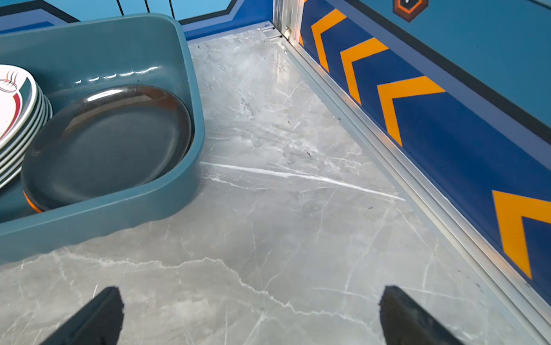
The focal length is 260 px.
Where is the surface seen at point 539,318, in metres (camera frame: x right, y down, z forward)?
(0.209, 0.108, 0.246)

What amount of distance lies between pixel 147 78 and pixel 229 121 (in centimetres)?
13.2

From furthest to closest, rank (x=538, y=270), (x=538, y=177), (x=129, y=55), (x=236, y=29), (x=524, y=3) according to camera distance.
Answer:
(x=236, y=29), (x=129, y=55), (x=538, y=270), (x=538, y=177), (x=524, y=3)

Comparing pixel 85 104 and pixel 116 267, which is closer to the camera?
pixel 116 267

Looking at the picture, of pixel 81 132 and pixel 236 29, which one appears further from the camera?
pixel 236 29

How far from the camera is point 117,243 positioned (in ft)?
0.734

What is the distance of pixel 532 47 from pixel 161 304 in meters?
0.336

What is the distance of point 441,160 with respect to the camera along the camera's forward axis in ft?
1.039

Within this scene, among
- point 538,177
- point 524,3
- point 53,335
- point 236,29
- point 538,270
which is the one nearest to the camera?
point 53,335

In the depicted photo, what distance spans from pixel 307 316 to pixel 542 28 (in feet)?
0.855

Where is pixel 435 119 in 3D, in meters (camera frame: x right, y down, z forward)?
(0.172, -0.056, 0.305)

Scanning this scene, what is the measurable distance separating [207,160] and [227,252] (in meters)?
0.094

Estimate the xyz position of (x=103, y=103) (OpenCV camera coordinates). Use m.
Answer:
(-0.181, -0.068, 0.257)

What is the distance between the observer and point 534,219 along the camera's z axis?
258 mm

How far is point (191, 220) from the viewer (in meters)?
0.240

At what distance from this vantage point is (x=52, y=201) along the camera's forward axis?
0.203m

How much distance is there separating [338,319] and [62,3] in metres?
0.468

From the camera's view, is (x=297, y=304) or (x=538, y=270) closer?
(x=297, y=304)

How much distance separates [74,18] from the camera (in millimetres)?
332

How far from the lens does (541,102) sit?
223 mm

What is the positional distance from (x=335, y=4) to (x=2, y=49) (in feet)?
1.401

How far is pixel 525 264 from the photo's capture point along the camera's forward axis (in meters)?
0.278

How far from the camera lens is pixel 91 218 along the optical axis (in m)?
0.171
